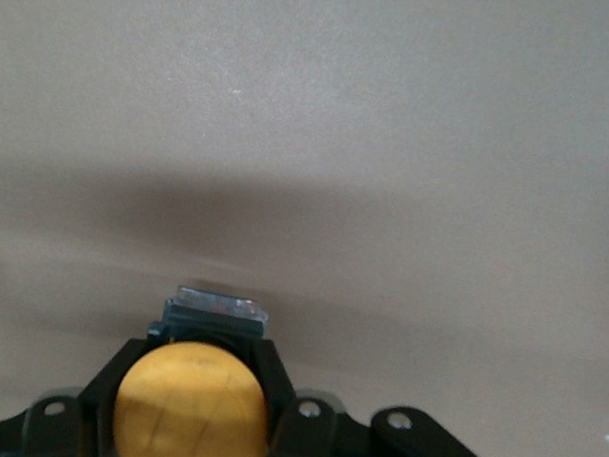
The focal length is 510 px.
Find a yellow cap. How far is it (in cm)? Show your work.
Position in the image: (190, 418)
Endpoints: (115, 420), (266, 420)
Span in the image = 266 - 115 = 151 px
True span ~ 3.7 cm
Depth = focal length * true span / span in the image = 510 * 3.7 / 151 = 12.5 cm
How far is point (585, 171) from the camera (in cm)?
22.6
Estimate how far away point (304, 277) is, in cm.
23.1
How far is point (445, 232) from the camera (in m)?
0.229
